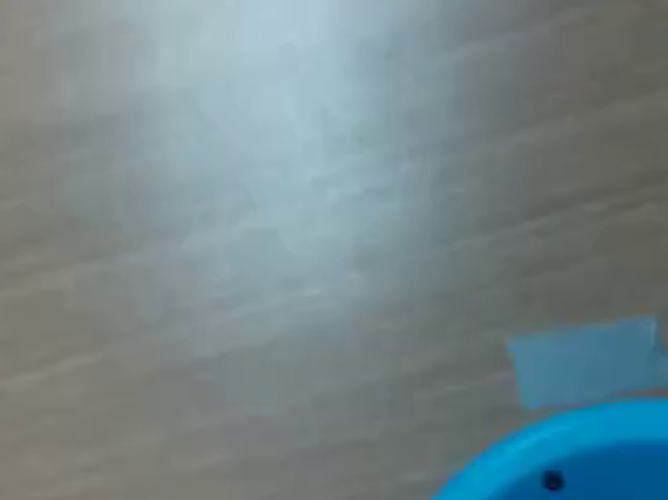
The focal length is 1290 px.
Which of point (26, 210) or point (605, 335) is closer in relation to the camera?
point (605, 335)

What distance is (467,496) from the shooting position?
0.221 m

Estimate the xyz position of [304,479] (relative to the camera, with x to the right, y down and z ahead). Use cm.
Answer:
(-0.7, 5.4, 30.5)

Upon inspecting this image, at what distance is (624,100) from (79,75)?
5.19 inches

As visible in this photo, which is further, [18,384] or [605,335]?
[18,384]

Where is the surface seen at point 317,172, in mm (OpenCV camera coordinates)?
(-4, -19, 310)

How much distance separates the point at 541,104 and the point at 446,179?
2.8 cm

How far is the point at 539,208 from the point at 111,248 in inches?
4.09

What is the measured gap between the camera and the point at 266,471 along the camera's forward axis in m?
0.307

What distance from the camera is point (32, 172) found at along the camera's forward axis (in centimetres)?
32.1

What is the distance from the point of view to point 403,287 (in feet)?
0.999

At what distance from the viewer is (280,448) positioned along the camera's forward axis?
1.005 ft

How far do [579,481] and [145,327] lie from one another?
4.27 inches

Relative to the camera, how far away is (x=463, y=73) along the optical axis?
1.003 feet

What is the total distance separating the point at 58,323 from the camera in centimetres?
31.7

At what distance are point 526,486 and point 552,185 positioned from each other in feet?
0.226

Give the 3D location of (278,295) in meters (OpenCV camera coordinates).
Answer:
(-0.013, 0.011, 0.309)

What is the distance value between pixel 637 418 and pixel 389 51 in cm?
12.2

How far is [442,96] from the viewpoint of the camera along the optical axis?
306mm

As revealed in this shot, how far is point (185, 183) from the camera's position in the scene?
12.38 inches
